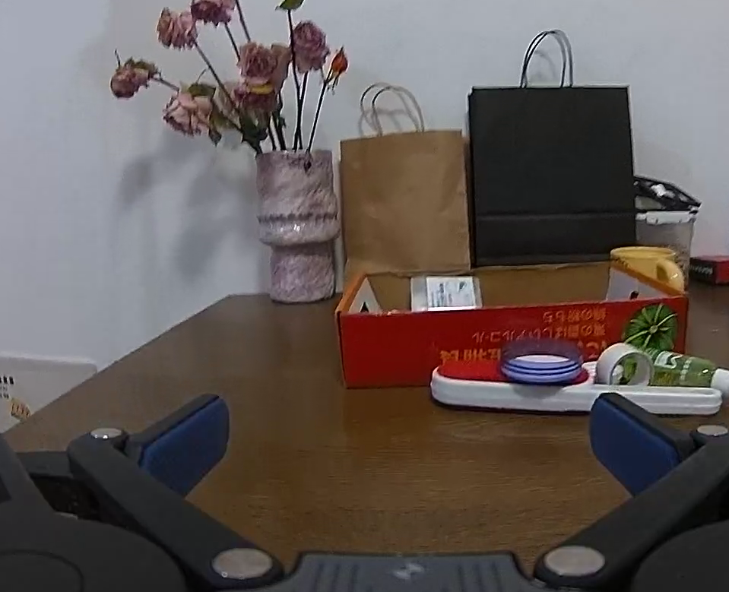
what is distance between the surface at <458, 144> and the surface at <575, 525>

0.705 m

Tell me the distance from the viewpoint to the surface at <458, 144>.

0.879 m

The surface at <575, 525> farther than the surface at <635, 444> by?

0.169 m

